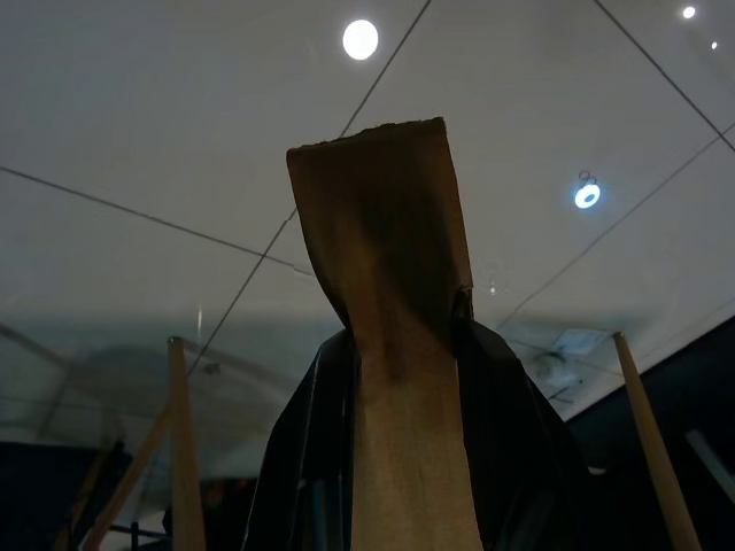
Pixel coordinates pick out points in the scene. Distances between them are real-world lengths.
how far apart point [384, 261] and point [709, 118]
It's about 921 mm.
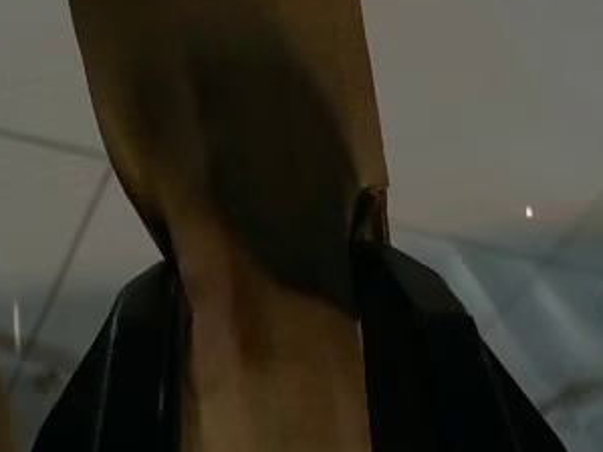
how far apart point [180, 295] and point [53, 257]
It's about 814 mm.
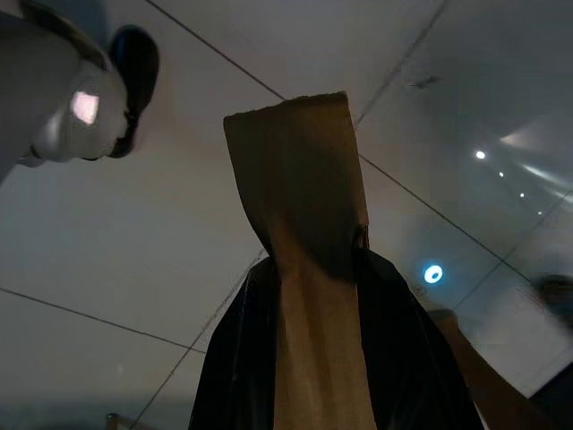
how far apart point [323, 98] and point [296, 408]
It's about 95 mm.
